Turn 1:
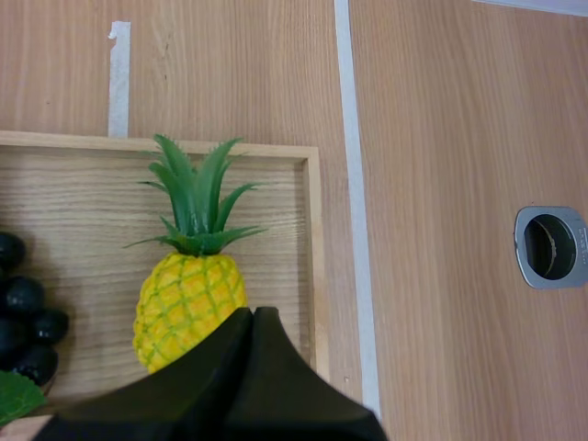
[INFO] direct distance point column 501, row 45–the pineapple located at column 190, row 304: 13.5 inches
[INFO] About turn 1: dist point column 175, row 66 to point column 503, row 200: 10.9 inches
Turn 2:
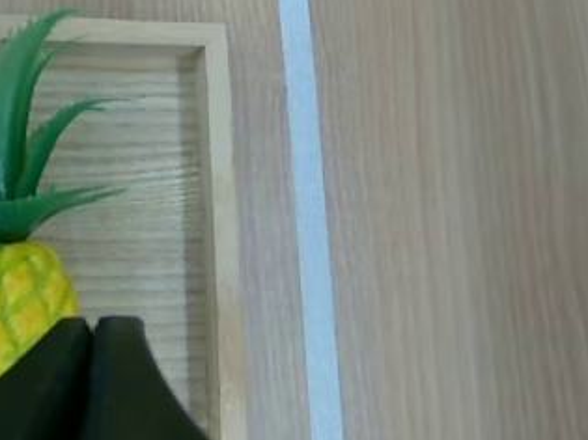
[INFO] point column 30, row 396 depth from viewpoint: 3.3 inches
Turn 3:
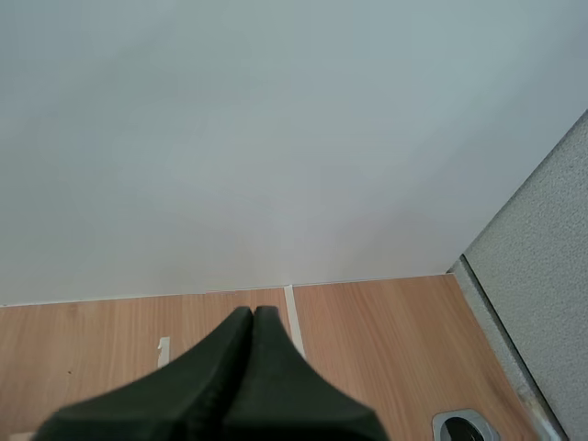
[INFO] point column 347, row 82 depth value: 10.9 inches
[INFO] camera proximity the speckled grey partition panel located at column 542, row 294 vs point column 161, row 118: point column 161, row 118
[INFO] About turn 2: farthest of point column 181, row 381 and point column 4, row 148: point column 181, row 381
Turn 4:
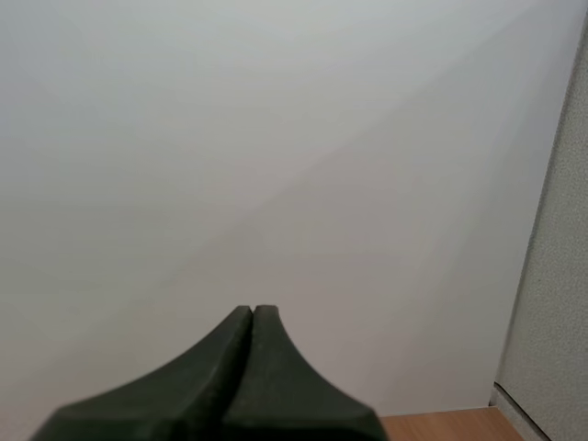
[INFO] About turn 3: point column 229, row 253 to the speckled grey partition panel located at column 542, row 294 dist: 14.8 inches
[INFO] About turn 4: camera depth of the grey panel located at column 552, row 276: 18.7 inches
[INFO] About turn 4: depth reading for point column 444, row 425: 21.7 inches
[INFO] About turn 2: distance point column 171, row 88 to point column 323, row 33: 2.7 inches
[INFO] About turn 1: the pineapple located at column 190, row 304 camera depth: 6.6 inches
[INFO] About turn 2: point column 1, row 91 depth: 7.0 inches
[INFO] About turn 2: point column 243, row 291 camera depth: 10.1 inches
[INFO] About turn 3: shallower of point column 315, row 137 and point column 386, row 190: point column 315, row 137
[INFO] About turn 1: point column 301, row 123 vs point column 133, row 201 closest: point column 133, row 201
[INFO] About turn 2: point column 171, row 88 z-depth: 9.6 inches
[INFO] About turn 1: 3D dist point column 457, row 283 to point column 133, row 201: 9.4 inches
